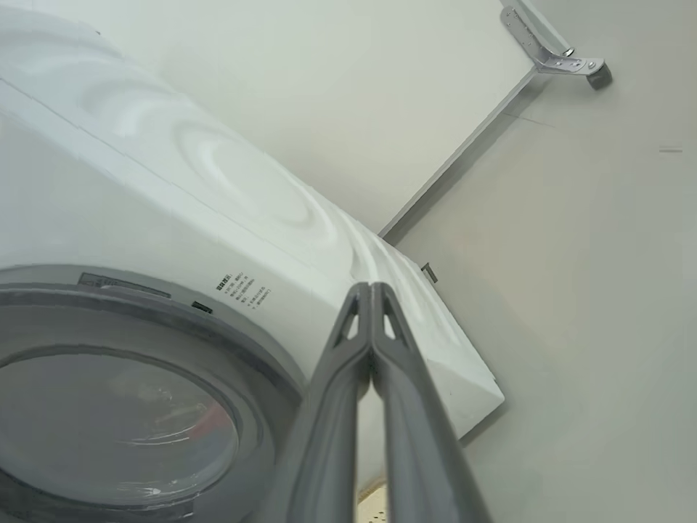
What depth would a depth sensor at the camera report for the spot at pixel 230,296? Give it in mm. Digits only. 338
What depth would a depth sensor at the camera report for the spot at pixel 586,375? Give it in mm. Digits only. 470
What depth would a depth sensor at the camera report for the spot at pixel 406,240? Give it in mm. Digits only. 1024
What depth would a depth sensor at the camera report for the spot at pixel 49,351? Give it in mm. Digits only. 325
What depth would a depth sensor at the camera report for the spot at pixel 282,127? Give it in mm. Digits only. 794
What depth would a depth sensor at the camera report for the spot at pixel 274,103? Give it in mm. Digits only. 765
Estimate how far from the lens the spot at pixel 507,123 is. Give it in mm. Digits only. 934
